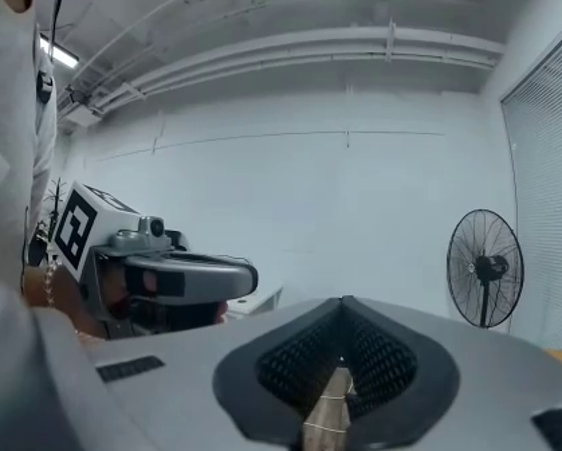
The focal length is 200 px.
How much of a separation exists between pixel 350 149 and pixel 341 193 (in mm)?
431

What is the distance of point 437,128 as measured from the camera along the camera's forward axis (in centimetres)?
136.7

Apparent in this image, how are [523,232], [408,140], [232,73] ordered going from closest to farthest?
[523,232] → [408,140] → [232,73]

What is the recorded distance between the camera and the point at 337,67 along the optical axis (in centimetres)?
175.3

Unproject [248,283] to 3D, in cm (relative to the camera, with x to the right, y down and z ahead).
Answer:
(-2.8, 4.9, 17.5)

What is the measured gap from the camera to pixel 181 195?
2.463 m

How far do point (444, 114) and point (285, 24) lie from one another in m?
2.124

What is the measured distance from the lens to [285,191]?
194.7cm

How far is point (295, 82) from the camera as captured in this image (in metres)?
1.929

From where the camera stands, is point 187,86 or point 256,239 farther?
point 187,86

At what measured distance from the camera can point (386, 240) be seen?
1589 mm

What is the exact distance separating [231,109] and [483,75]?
2807mm

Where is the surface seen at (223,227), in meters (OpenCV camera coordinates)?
(-0.609, 0.026, 2.213)

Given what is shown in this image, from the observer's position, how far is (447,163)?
1.347 meters

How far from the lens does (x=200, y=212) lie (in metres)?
2.338

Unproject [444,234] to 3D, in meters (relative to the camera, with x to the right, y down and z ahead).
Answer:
(1.381, 0.115, 1.380)

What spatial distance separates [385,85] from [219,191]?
208.5 cm

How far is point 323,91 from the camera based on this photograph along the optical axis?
5.923 feet

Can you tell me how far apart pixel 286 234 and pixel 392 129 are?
1.416 metres

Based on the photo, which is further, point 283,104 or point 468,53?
point 283,104

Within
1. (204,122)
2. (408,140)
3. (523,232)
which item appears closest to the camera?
(523,232)

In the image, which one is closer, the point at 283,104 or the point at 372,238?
the point at 372,238

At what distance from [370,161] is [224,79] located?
216.1cm
